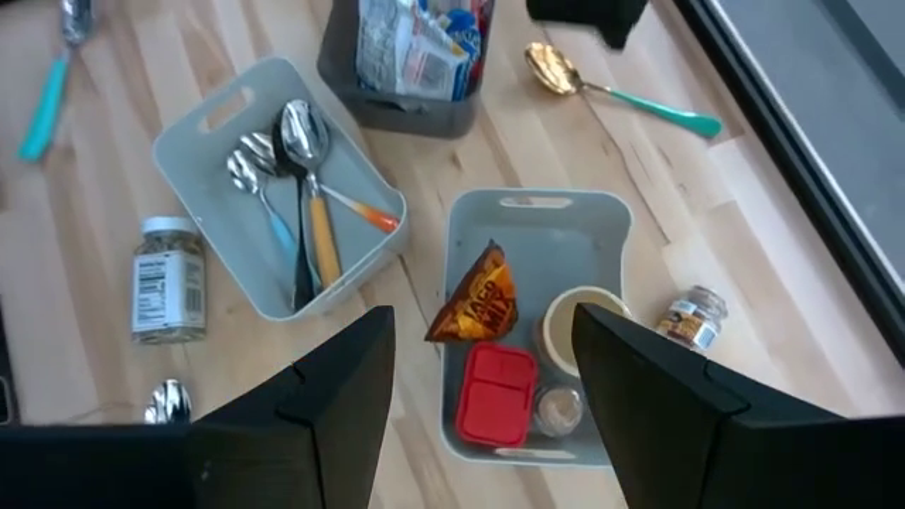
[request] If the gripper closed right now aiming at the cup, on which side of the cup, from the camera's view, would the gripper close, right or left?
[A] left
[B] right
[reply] [A]
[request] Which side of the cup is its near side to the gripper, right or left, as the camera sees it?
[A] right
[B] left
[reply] [B]
